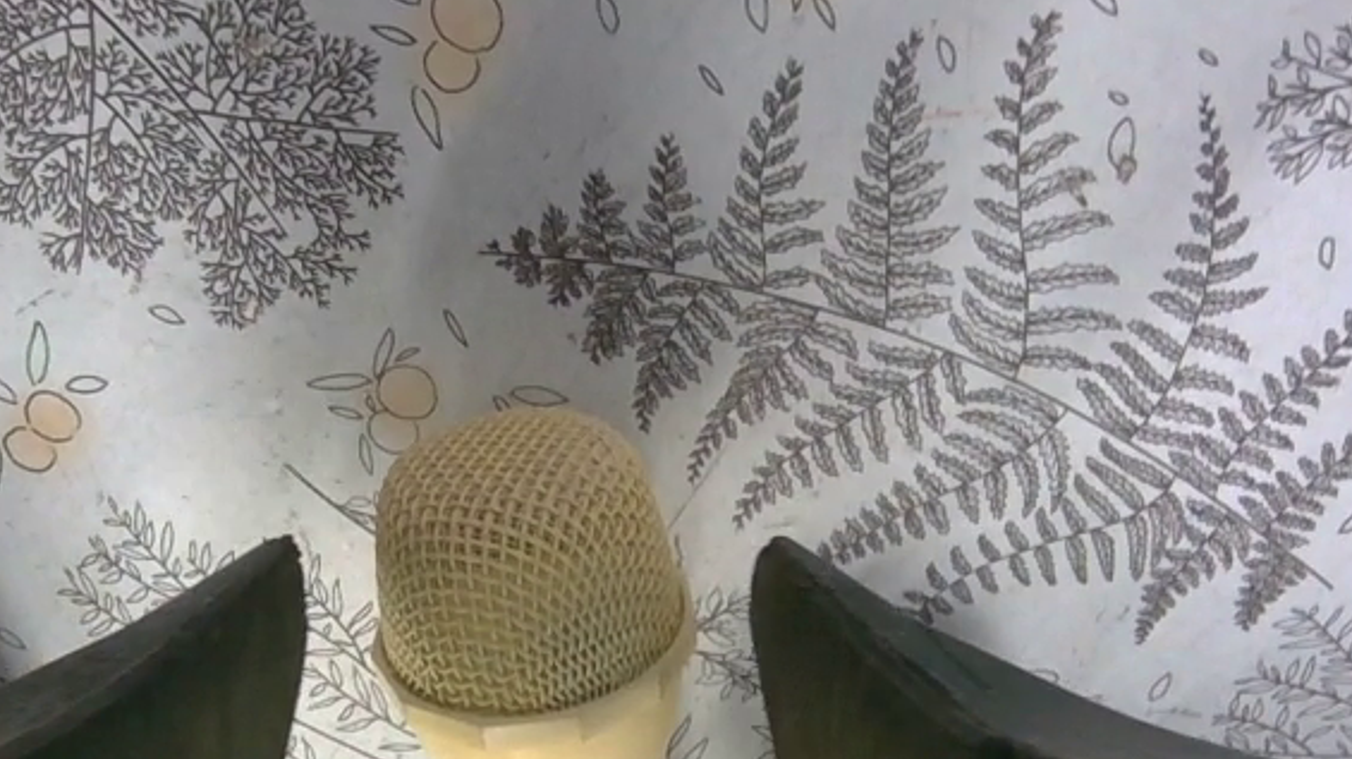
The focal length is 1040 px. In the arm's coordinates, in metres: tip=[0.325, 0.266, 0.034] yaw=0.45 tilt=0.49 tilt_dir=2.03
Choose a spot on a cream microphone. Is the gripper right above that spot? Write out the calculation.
Cream microphone: at (539, 630)
Going straight down, the gripper lands at: (526, 560)
Error right in the image ~ 0.002 m
Error up in the image ~ -0.004 m
Image right, in the arm's axes = (cos(yaw), sin(yaw)) = (cos(0.45), sin(0.45)) = (0.900, 0.435)
Image up, in the arm's axes = (-sin(yaw), cos(yaw)) = (-0.435, 0.900)
Move = error right * image right + error up * image up = 0.002 * (0.900, 0.435) + (-0.004) * (-0.435, 0.900) = (0.004, -0.003) m
New position = tip + move = (0.325, 0.266) + (0.004, -0.003) = (0.329, 0.263) m
Length of the move = sqrt(0.004**2 + (-0.003)**2) = 0.005 m
Lined up (within 0.02 m)? 0.005 < 0.02, so yes
